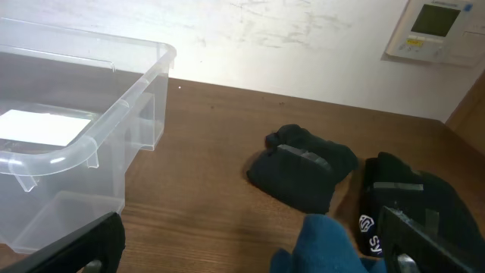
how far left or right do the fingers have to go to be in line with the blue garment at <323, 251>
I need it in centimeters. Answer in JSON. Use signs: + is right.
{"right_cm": 5}
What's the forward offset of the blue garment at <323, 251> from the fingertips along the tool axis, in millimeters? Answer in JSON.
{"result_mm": 44}
